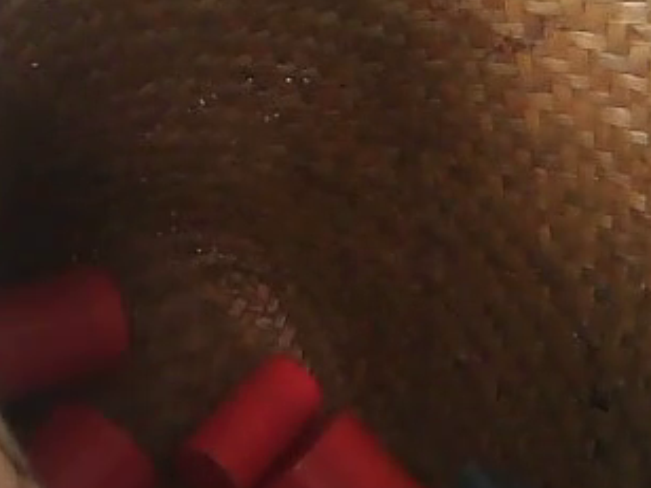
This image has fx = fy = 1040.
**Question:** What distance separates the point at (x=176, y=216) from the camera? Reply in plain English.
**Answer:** The camera sees the point at (x=176, y=216) at a depth of 37.6 centimeters.

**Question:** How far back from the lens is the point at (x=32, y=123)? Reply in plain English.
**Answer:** The camera sees the point at (x=32, y=123) at a depth of 26.7 centimeters.

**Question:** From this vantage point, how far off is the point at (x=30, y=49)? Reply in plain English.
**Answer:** In this image, the depth of the point at (x=30, y=49) is roughly 23.3 centimeters.

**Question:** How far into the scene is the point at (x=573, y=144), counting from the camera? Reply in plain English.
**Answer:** The point at (x=573, y=144) appears at a camera distance of 31.5 centimeters.

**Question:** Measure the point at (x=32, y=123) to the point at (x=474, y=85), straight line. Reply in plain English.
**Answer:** The estimated distance from the point at (x=474, y=85) to the point at (x=32, y=123) is 13.1 centimeters.

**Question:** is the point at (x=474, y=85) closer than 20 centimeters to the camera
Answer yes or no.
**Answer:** No

